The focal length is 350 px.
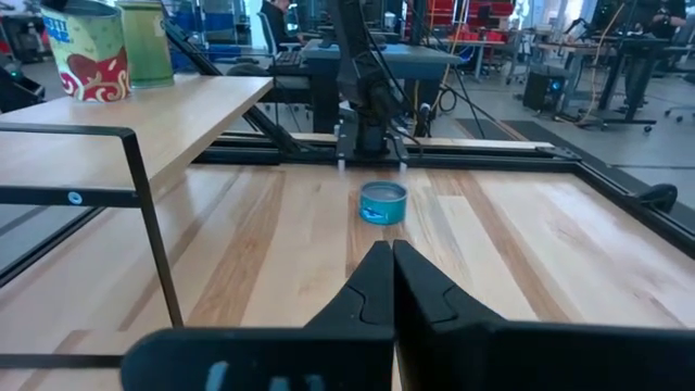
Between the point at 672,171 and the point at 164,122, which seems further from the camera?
the point at 672,171

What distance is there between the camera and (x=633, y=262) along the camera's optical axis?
401 mm

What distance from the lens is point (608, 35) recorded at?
13.249 feet

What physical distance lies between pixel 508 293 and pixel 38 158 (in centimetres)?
40.4

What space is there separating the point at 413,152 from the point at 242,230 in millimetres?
371

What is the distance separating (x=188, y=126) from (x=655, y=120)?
576.2 cm

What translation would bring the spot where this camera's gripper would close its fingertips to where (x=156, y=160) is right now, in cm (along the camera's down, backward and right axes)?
(-4.5, -12.4, -13.9)

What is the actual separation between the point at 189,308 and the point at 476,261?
30.1 cm

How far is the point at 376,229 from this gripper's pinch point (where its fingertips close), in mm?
340

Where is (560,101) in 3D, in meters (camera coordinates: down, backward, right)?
(-1.218, -4.310, 2.636)

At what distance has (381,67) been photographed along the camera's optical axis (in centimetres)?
55.9

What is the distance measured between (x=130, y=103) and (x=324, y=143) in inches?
14.26

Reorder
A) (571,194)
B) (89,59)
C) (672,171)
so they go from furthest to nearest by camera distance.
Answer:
1. (672,171)
2. (571,194)
3. (89,59)

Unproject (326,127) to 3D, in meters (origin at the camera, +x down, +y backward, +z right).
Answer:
(-0.227, -1.105, -0.070)

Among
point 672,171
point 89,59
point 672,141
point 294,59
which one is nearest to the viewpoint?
point 89,59

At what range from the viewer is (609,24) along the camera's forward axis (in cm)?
389.4

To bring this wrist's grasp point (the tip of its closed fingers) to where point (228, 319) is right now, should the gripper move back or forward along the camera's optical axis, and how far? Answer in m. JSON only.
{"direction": "forward", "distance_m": 0.199}

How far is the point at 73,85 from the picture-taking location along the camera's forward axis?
361 mm

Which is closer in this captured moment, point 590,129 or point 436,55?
point 436,55

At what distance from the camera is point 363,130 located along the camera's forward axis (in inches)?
24.04

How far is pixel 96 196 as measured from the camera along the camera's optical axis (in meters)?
0.194

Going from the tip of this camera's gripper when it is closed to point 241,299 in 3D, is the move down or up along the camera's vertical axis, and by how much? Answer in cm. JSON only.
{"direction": "down", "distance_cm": 7.6}

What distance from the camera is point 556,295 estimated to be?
348mm

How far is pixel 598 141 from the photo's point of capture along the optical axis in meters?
3.789

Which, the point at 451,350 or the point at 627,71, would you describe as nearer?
the point at 451,350

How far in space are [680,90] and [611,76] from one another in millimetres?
1362

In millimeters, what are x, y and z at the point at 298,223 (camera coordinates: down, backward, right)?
(31, -459, -66)
